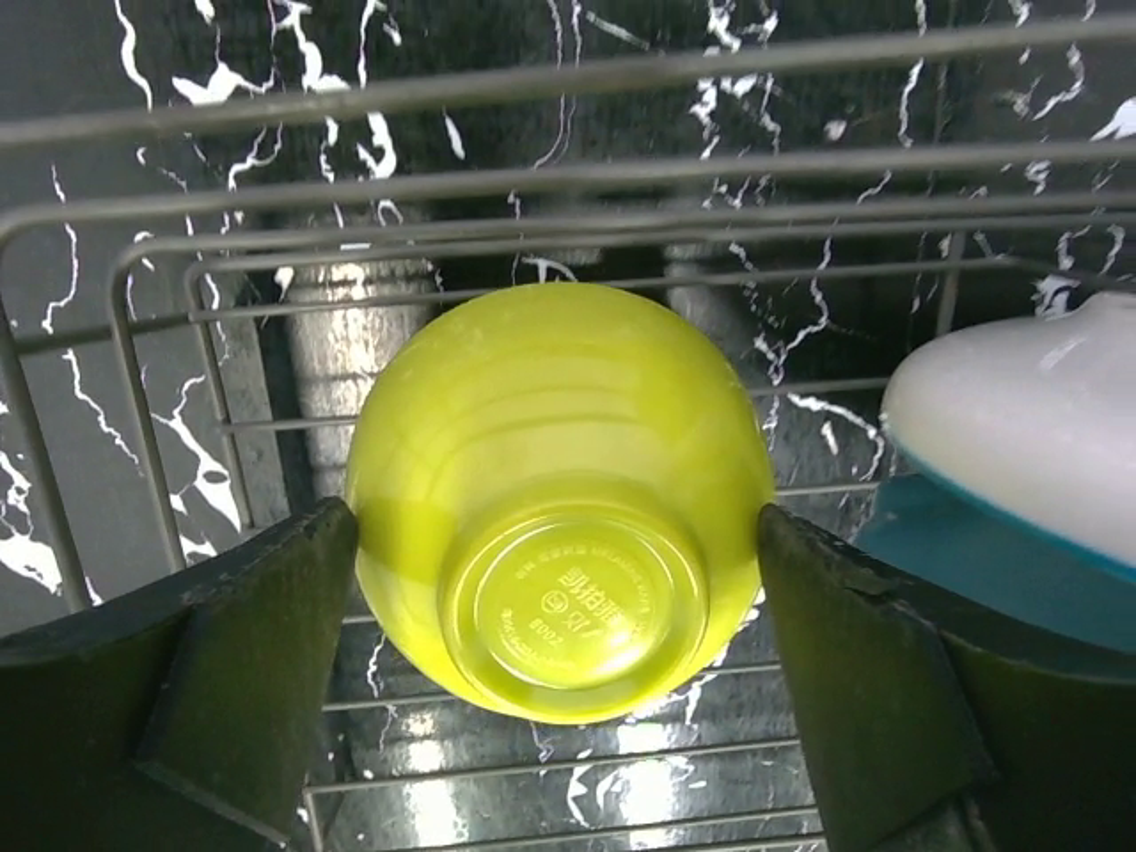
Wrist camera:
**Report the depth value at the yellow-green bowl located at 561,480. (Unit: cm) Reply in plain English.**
The distance between the lens and the yellow-green bowl located at 561,480 is 12.1 cm.

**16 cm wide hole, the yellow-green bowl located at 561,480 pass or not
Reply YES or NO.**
YES

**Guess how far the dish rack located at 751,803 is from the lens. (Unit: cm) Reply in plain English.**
The range from the camera to the dish rack located at 751,803 is 26.2 cm.

